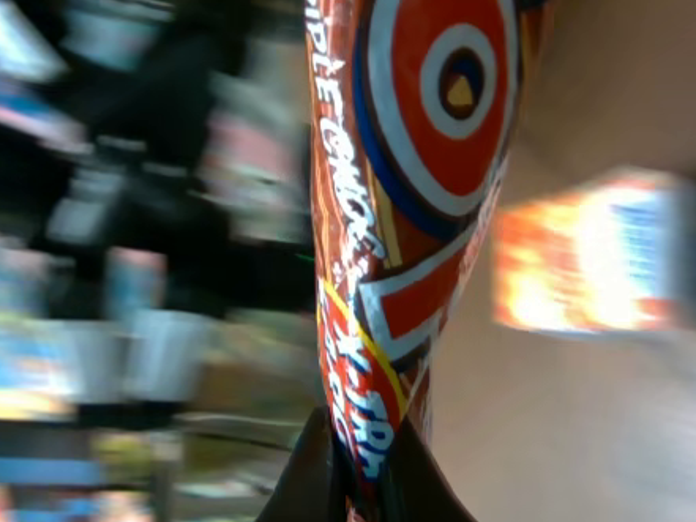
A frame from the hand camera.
Please identify which of the point at (568, 167) and the point at (376, 382) is nearest the camera. Format: JSON Answer: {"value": "point at (376, 382)"}
Verify: the point at (668, 286) has smaller depth from the camera than the point at (86, 245). Format: JSON Answer: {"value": true}
Which one is more distant from the lens: the point at (0, 346) or the point at (453, 231)? Format: JSON Answer: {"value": "point at (0, 346)"}
Can you measure the point at (609, 150) to the point at (453, 231) (meters)? Format: JSON Answer: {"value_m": 0.181}
